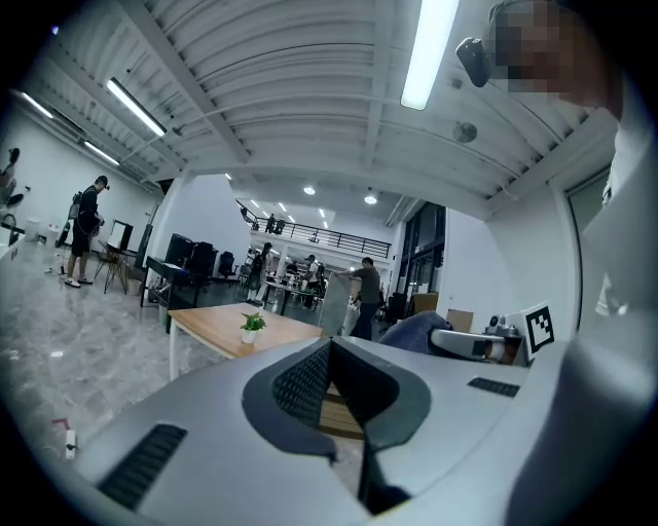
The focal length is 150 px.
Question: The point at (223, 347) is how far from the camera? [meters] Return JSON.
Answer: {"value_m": 0.73}

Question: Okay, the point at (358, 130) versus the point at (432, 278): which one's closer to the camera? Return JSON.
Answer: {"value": "point at (358, 130)"}

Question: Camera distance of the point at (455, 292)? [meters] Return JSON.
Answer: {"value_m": 2.35}

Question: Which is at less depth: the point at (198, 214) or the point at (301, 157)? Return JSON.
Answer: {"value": "point at (301, 157)"}

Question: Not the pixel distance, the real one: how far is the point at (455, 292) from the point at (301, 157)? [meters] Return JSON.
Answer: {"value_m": 3.42}

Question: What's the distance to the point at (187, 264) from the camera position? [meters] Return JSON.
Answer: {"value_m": 2.88}

